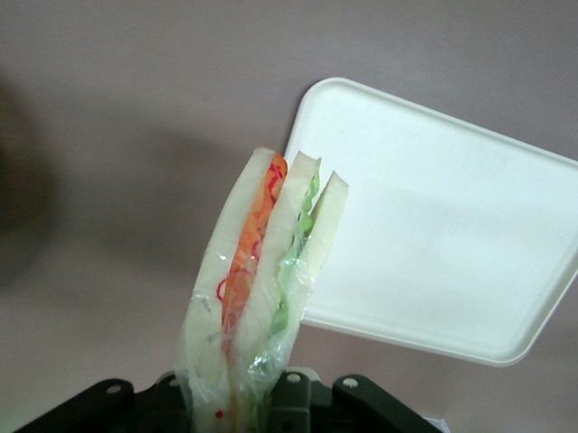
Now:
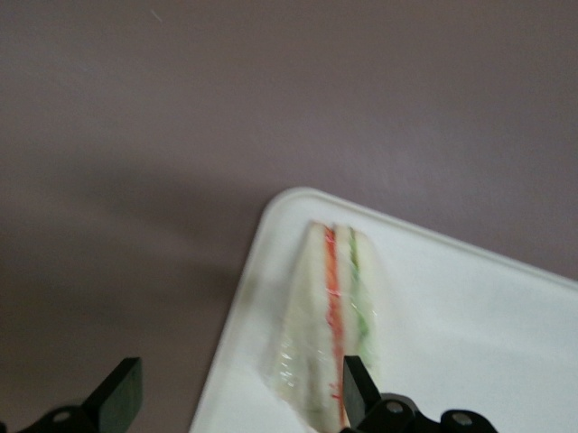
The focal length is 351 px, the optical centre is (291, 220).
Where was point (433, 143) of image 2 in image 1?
[441, 34]
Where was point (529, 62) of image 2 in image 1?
out of view
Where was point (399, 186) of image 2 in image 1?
[411, 73]
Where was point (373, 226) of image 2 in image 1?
[389, 108]
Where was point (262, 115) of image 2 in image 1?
[297, 10]
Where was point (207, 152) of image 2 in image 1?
[250, 46]
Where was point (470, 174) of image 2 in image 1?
[468, 61]
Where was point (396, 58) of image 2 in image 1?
out of view
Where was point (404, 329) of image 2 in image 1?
[410, 191]
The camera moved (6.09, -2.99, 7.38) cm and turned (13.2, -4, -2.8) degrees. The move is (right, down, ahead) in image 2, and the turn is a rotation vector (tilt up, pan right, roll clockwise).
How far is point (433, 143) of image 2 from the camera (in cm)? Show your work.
Match in image 1: (441, 34)
Lens distortion: small
With the camera's turn undone = (441, 34) rotated by (-13.2, 4, 2.8) degrees = (463, 131)
Disparity in x = 463 - 433 = 30 px
Pixels from centre = 463 - 291 = 172 px
Depth = (focal length * move right - pixels from centre * move ahead) / disparity = (351 * 6.09 - 172 * 7.38) / 30 = (2137.59 - 1269.36) / 30 = 868.23 / 30 = 28.9 cm
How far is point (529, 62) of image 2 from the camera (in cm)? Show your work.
Match in image 1: out of view, so can't triangulate
Depth ≈ 27.3 cm
